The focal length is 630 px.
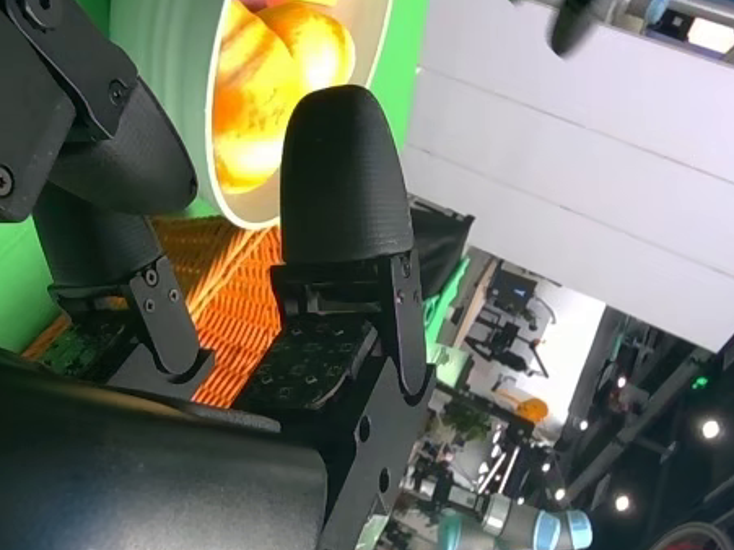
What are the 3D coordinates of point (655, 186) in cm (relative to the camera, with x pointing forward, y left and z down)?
(251.2, -111.0, -33.9)

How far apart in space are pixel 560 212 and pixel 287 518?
283.8cm

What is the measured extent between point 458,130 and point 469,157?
0.125 m

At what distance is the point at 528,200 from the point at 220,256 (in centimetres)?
259.5

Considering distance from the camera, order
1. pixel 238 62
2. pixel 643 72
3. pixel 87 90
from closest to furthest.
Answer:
pixel 87 90
pixel 238 62
pixel 643 72

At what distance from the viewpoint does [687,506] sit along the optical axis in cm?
532.6

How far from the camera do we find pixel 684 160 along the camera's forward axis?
7.911ft

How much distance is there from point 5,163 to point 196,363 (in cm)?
8.4

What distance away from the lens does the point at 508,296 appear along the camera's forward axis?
149.27 inches

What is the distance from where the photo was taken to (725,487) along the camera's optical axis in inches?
196.31

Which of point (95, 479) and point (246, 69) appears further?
point (246, 69)

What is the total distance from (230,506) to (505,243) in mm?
3014

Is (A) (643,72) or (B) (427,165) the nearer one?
(A) (643,72)

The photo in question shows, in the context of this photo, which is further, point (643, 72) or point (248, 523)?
point (643, 72)

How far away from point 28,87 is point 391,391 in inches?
2.77

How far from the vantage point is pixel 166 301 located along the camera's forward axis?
0.440 ft

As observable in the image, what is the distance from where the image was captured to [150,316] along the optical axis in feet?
0.424

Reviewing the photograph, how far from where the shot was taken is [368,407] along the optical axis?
10.0 cm

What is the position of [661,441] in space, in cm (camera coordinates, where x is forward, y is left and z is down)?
(581.6, -268.9, 153.2)

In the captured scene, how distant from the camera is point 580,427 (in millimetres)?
6395

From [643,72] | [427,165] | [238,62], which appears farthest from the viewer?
[427,165]

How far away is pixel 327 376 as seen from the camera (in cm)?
10.3

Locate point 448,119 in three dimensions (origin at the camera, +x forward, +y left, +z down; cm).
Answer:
(279.5, -34.8, -66.9)
